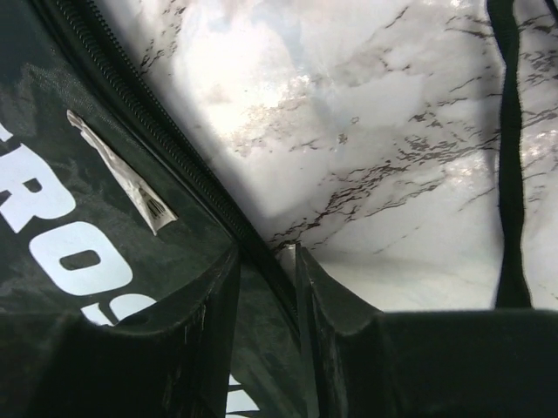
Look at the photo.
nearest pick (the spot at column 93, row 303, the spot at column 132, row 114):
The spot at column 132, row 114
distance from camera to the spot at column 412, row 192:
12.9 centimetres
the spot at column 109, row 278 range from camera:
18.0 centimetres
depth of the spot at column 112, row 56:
12.9 centimetres
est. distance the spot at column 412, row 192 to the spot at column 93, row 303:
17.7 centimetres
